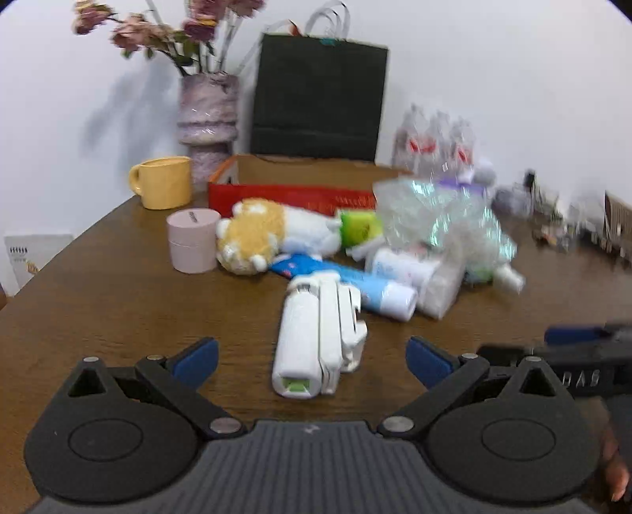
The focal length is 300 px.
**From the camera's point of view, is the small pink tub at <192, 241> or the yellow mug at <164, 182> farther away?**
the yellow mug

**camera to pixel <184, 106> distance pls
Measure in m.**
around 0.465 meters

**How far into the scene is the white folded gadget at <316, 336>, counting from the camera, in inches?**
around 6.7 inches

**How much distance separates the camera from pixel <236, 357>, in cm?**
around 18.6 centimeters

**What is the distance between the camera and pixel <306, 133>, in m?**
around 0.519 meters

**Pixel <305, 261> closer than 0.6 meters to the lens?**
yes

